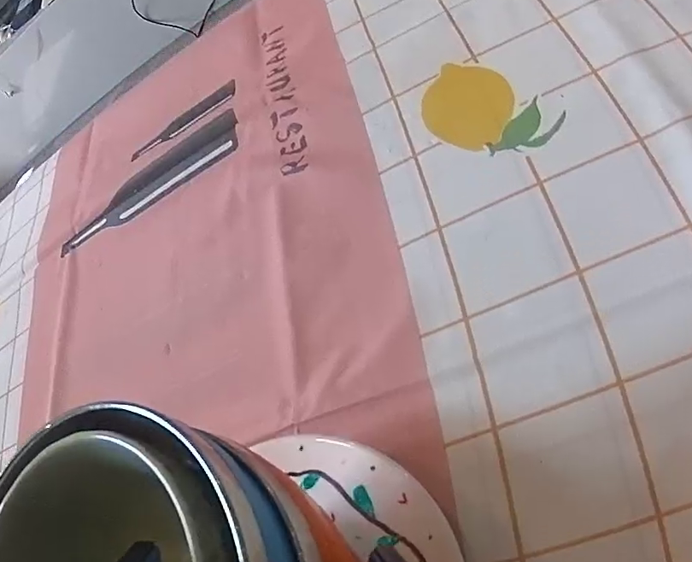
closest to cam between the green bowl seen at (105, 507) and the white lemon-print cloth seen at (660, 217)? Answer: green bowl
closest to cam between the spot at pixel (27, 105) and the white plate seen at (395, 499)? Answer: white plate seen at (395, 499)
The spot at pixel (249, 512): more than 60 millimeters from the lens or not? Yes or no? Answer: yes
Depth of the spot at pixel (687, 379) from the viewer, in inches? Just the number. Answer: 7.6
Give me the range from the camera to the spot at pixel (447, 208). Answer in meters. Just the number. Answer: 0.281
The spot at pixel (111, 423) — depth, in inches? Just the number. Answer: 5.6
